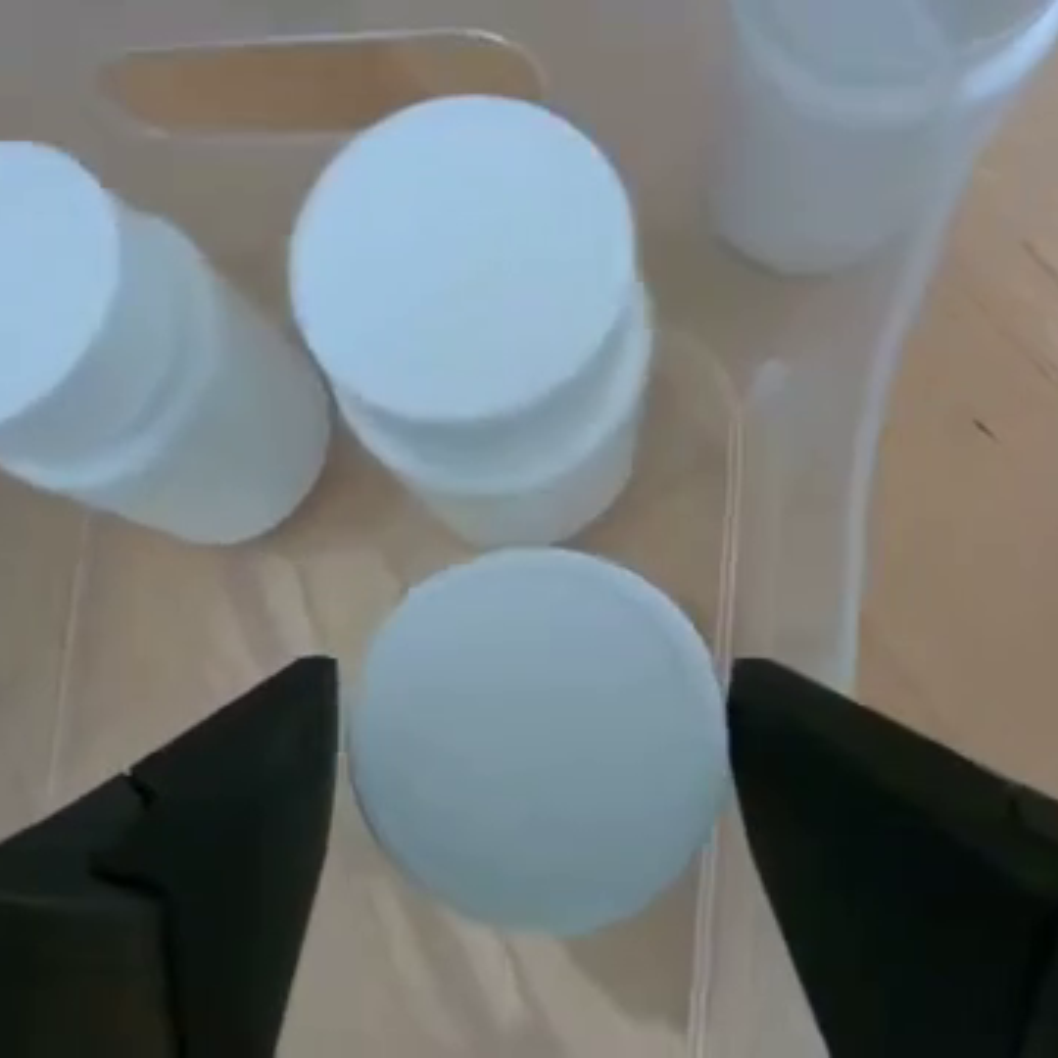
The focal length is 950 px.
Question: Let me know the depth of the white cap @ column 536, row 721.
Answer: 88 millimetres.

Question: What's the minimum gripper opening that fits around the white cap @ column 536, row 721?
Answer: 34 millimetres.

